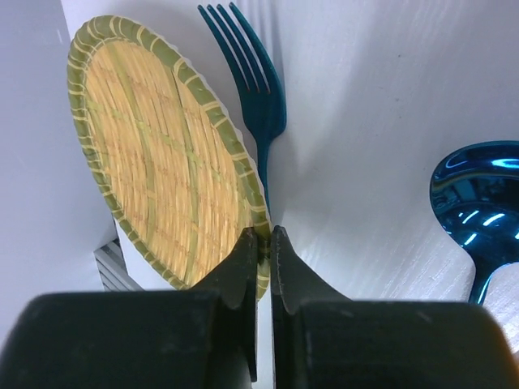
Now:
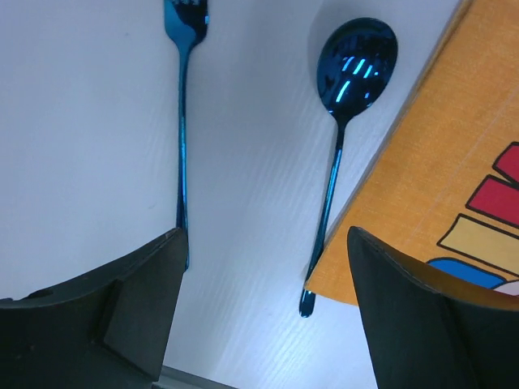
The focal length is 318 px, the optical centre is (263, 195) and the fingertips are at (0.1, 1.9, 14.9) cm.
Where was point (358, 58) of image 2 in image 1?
[488, 213]
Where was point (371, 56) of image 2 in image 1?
[514, 207]
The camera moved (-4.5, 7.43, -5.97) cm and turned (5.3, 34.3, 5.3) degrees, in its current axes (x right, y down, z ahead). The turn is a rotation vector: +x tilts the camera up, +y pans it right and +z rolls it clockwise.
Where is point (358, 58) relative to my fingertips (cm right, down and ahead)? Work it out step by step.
Same point in image 1: (488, 213)
Lens distortion: small
Without the rotation = (488, 213) rotated by (-5.3, -34.3, -5.3) degrees = (271, 228)
Parallax in y = 228 - 58 = 170 px
Pixels from centre = 228 - 195 = 33 px
Depth = (focal length * move down - pixels from centre * move ahead) / parallax = (318 * 7.43 - 33 * (-5.97)) / 170 = (2362.74 - (-197.01)) / 170 = 2559.75 / 170 = 15.1 cm
Right of the camera = (x - centre x) * depth / focal length = (358 - 263) * 15.1 / 318 = 4.5 cm
Down from the camera = (y - centre y) * depth / focal length = (58 - 195) * 15.1 / 318 = -6.5 cm
From the fingertips = (right, down, depth) - fingertips = (4.5, -6.5, 15.1) - (0.1, 1.9, 14.9) = (4.4, -8.4, 0.2) cm
Between the fingers? no
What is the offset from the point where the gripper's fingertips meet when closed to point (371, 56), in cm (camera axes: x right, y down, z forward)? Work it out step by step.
Same point in image 1: (514, 207)
Lens distortion: small
Without the rotation = (514, 207) rotated by (-5.3, -34.3, -5.3) degrees = (287, 221)
Parallax in y = 221 - 56 = 165 px
Pixels from centre = 221 - 195 = 26 px
Depth = (focal length * move down - pixels from centre * move ahead) / parallax = (318 * 7.43 - 26 * (-5.97)) / 165 = (2362.74 - (-155.22)) / 165 = 2517.96 / 165 = 15.3 cm
Right of the camera: about 5.3 cm
Down from the camera: about -6.8 cm
From the fingertips = (right, down, depth) - fingertips = (5.3, -6.8, 15.3) - (0.1, 1.9, 14.9) = (5.2, -8.7, 0.4) cm
Between the fingers? no
